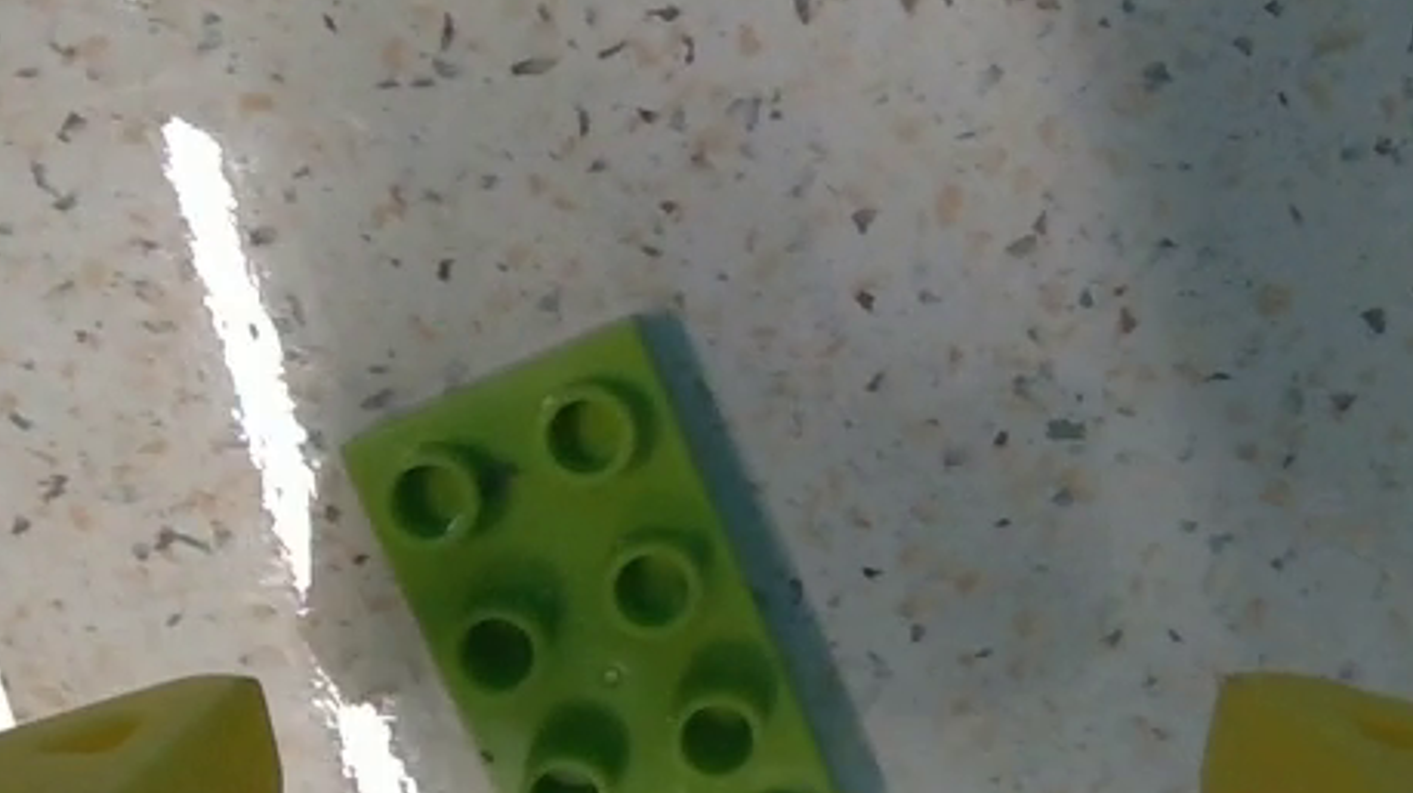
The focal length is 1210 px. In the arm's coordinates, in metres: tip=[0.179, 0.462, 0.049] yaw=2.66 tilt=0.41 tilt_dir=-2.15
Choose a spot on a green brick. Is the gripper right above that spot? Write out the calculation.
Green brick: at (609, 689)
Going straight down, the gripper lands at: (725, 623)
Error right in the picture ≈ -0.012 m
Error up in the picture ≈ -0.006 m
Picture right, in the arm's axes = (cos(yaw), sin(yaw)) = (cos(2.66), sin(2.66)) = (-0.886, 0.463)
Picture up, in the arm's axes = (-sin(yaw), cos(yaw)) = (-0.463, -0.886)
Move = error right · picture right + error up · picture up = -0.012 · (-0.886, 0.463) + (-0.006) · (-0.463, -0.886) = (0.013, 0.000) m
Target = tip + move = (0.179, 0.462) + (0.013, 0.000) = (0.192, 0.462) m
Length of the move = √(0.013² + 0.000²) = 0.013 m
Lined up (within 0.02 m)? 0.013 < 0.02, so yes
